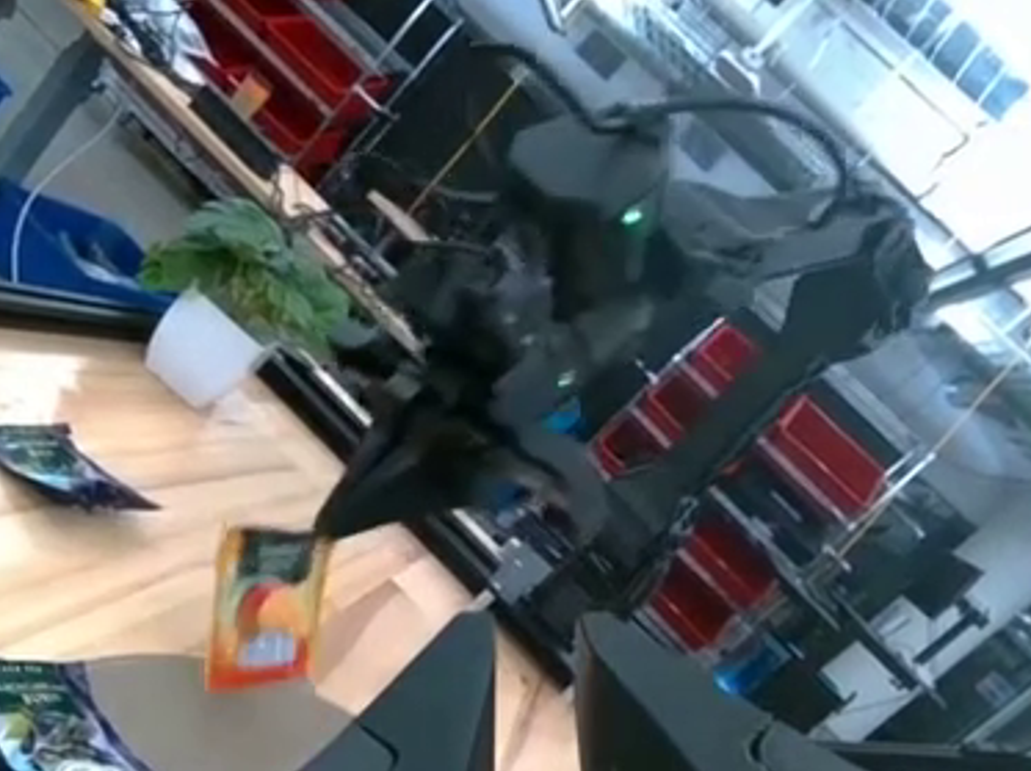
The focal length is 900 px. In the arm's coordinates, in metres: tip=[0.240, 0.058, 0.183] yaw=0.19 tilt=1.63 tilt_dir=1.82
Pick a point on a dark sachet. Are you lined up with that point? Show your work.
Dark sachet: at (34, 451)
Where the gripper would land, going straight down: below the image
Offset right in the image ≈ -0.126 m
Offset up in the image ≈ 0.325 m
Image right, in the arm's axes = (cos(yaw), sin(yaw)) = (cos(0.19), sin(0.19)) = (0.982, 0.189)
Image up, in the arm's axes = (-sin(yaw), cos(yaw)) = (-0.189, 0.982)
Move = offset right × image right + offset up × image up = -0.126 × (0.982, 0.189) + 0.325 × (-0.189, 0.982) = (-0.185, 0.295) m
Target = tip + move = (0.240, 0.058) + (-0.185, 0.295) = (0.055, 0.353) m
Distance to move = √((-0.185)² + 0.295²) = 0.348 m
Lined up (within 0.02 m)? 0.348 ≥ 0.02, so no
